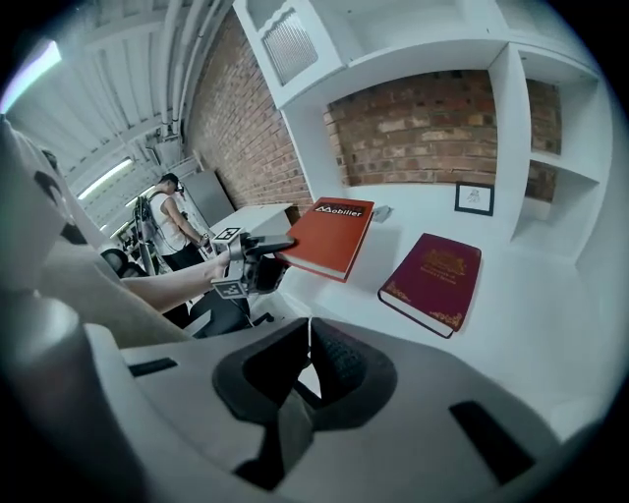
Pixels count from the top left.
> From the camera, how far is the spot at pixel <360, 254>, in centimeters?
43.4
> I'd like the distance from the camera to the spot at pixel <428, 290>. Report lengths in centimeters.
22.7
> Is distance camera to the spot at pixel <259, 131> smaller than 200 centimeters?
yes
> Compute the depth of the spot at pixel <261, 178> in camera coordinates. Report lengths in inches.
53.3
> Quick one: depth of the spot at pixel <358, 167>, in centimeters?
72.4
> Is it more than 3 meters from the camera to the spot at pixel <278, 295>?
no
